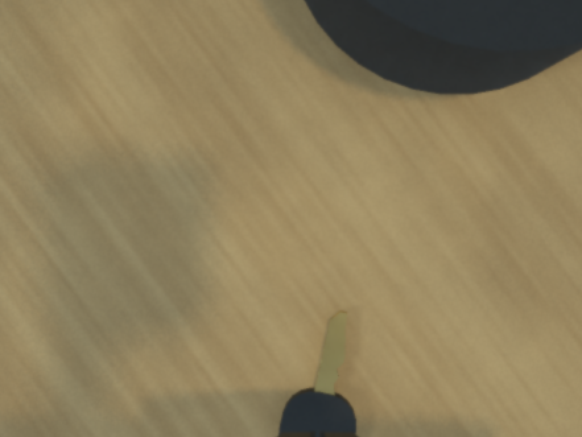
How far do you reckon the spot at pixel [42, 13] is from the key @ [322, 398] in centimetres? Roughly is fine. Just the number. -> 14
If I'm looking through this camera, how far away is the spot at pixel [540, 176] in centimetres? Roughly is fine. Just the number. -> 15
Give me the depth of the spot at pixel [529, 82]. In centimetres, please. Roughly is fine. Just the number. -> 15
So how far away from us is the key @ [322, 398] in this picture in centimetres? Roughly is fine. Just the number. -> 15
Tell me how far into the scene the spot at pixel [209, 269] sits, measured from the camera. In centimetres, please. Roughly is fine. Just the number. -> 16
